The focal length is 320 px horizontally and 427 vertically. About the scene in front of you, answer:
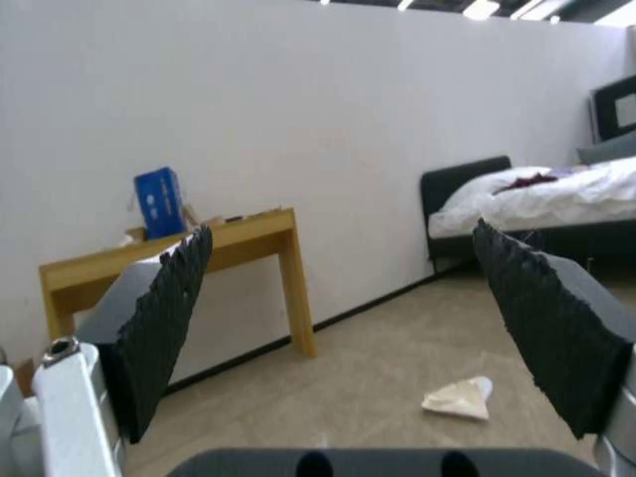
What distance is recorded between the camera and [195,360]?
224.5 centimetres

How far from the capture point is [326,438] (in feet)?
4.316

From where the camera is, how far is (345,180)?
9.456ft

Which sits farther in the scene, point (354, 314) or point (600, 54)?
point (600, 54)

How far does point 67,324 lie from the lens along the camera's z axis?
1.740 m

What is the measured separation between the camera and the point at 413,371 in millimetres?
1660

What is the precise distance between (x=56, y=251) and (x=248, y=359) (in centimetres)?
131.3

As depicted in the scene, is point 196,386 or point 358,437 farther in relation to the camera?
point 196,386

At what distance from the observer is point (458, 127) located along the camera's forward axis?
11.741 feet

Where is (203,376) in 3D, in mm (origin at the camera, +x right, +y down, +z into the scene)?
(-816, 729, 2250)

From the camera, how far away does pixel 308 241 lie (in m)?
2.677

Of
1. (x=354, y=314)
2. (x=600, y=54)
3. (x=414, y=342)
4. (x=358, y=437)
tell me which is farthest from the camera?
(x=600, y=54)

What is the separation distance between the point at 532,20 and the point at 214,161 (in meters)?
4.483

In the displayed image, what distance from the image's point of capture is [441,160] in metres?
3.431

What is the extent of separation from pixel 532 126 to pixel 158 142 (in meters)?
4.356

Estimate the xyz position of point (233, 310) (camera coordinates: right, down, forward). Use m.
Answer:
(-0.637, 0.404, 2.391)

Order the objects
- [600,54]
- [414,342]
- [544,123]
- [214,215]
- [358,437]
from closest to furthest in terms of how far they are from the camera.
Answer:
[358,437] → [414,342] → [214,215] → [544,123] → [600,54]

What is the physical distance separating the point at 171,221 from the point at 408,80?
2.536 metres

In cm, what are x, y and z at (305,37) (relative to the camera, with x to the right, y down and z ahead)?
(-12.2, -131.4, 281.9)

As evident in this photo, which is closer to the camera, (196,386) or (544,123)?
(196,386)

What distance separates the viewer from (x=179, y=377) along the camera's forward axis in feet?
7.111

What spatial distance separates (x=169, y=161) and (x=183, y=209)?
1.446 feet

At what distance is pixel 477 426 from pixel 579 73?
211.16 inches
